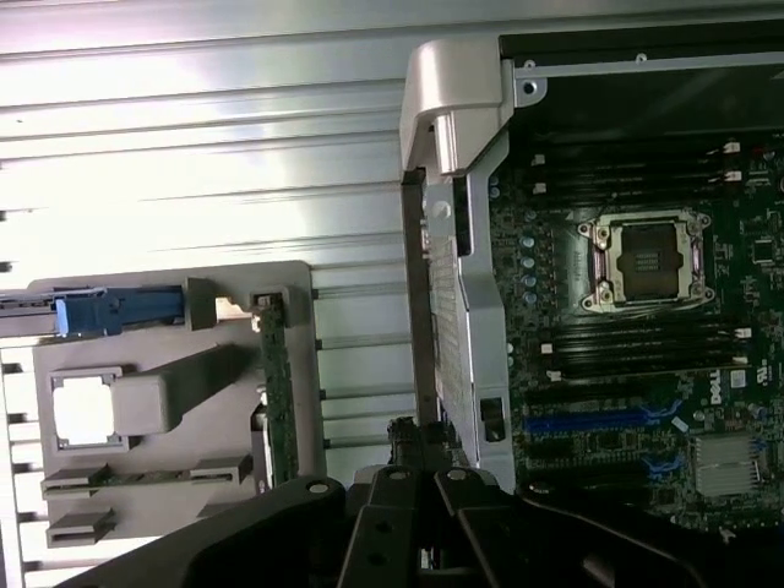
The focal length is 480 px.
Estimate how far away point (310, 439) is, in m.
0.378
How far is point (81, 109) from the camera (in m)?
0.371
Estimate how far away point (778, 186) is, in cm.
36.1
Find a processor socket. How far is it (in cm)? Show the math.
Pixel: (646, 254)
Edge pixels: (593, 264), (702, 257)
Span in pixels = √((702 - 593)² + (264 - 257)²) = 109 px
Physical span ≈ 8.3 cm
Depth = focal length · physical span / span in pixels = 480 · 8.3 / 109 = 36.6 cm
